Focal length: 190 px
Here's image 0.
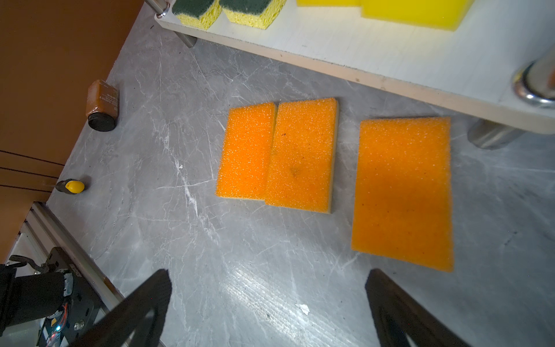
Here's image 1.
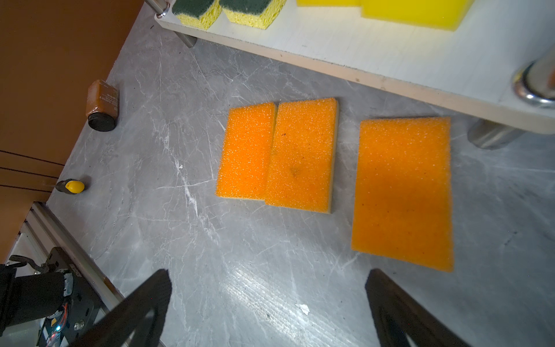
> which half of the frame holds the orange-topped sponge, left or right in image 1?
right
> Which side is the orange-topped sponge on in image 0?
right
